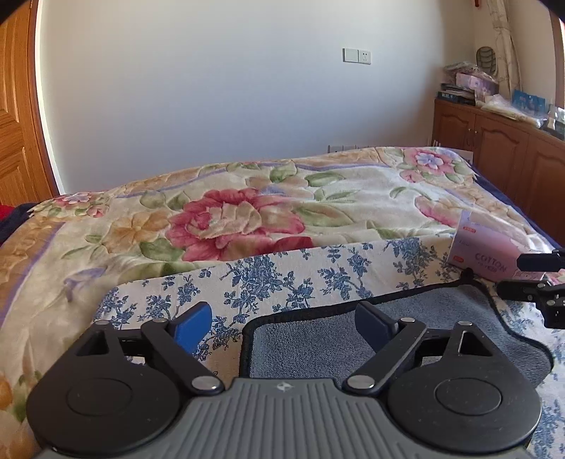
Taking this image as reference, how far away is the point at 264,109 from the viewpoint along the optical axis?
1.273 metres

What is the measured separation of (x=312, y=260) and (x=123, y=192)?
0.583 m

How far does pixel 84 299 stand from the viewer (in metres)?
0.308

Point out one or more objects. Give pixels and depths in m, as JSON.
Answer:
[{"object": "blue-flowered cloth", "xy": [282, 275], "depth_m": 0.329}, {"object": "grey towel", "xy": [440, 307], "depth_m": 0.252}, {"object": "floral blanket", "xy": [265, 212], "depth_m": 0.509}]

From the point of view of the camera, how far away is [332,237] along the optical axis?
0.402m

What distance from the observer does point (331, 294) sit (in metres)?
0.299

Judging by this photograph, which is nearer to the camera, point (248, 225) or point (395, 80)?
point (248, 225)

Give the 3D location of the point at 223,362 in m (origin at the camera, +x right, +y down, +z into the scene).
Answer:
(-0.057, 0.111, 0.224)

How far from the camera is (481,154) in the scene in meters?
1.073

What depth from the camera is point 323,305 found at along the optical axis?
284 millimetres

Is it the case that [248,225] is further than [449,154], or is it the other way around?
[449,154]

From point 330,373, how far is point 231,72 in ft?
4.585

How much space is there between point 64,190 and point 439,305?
1.951 meters

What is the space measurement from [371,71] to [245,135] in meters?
0.824

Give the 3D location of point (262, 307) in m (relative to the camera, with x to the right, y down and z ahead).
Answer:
(-0.025, 0.070, 0.286)

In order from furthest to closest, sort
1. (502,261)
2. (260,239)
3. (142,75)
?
(142,75), (260,239), (502,261)

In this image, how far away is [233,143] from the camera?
1350 millimetres

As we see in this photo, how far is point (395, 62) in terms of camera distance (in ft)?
3.886
